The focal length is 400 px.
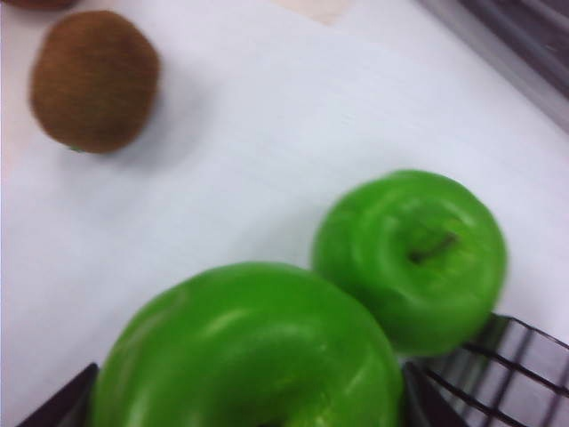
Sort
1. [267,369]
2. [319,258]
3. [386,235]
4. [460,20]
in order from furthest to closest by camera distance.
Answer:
[460,20] > [319,258] > [386,235] > [267,369]

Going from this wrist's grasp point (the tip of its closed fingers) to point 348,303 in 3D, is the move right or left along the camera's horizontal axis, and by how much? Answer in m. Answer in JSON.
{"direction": "right", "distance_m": 0.023}

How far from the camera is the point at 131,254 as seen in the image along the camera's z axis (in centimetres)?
22.2

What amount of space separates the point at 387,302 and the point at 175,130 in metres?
0.15

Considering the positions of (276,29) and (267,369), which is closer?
(267,369)

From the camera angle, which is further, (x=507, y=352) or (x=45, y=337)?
(x=45, y=337)

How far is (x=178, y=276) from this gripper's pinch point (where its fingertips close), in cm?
13.5

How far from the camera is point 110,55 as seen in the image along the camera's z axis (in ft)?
0.63

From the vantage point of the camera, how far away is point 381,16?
0.25 metres

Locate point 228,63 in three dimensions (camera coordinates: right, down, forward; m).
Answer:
(-0.037, -0.089, 0.243)

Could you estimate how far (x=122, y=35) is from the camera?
19.5cm

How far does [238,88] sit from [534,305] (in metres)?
0.20

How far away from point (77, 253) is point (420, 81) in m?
0.22

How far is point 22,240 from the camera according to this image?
22.4 centimetres

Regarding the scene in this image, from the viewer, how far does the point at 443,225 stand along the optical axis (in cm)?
15.6

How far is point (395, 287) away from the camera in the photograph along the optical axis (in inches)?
6.06

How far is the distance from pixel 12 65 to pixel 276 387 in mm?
260

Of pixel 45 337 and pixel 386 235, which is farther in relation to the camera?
pixel 45 337

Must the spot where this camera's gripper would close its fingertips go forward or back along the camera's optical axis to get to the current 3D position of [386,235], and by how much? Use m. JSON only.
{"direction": "forward", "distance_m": 0.060}

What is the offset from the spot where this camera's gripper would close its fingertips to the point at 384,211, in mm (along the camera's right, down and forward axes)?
(46, -38, 63)

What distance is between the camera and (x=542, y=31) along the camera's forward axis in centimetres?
22.7

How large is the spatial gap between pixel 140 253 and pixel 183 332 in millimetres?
153

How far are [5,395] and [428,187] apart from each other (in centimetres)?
23.4

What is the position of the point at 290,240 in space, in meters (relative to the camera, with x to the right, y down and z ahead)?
(0.000, 0.016, 0.224)

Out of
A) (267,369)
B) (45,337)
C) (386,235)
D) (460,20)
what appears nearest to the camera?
(267,369)

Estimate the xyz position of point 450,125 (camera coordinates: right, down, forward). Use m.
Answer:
(0.093, -0.050, 0.236)

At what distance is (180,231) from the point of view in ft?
0.74
